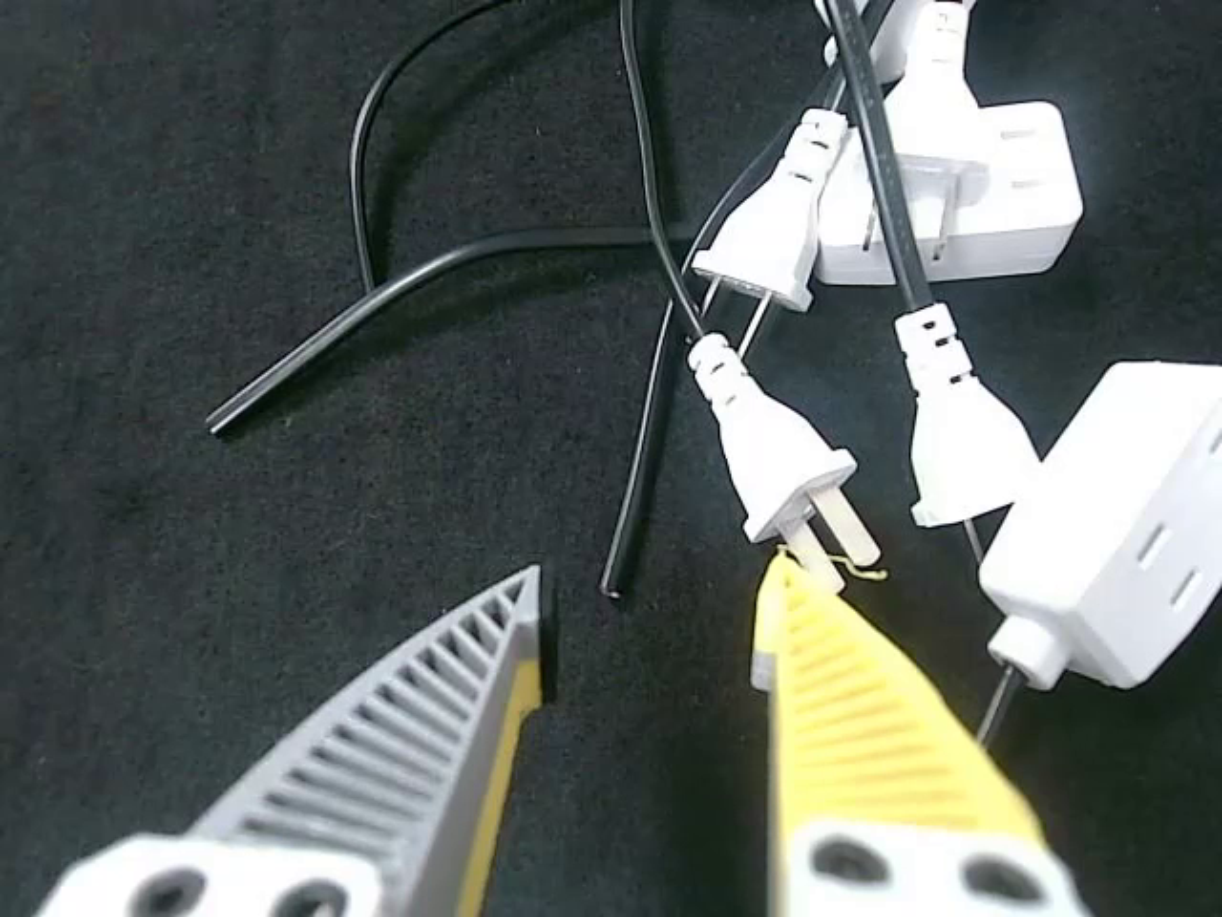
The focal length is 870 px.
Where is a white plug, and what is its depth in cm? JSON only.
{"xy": [787, 472], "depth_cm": 15.1}
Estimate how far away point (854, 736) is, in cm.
9.3
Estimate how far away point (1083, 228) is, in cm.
18.4
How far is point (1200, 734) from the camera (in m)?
0.148
